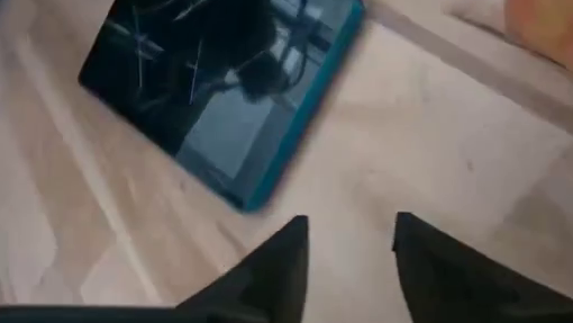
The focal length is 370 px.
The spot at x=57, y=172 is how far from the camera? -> around 0.271 m
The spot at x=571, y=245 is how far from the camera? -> around 0.104 m
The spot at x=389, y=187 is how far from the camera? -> around 0.138 m
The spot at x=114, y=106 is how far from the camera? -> around 0.242 m
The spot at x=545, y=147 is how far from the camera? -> around 0.112 m
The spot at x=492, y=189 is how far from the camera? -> around 0.119 m
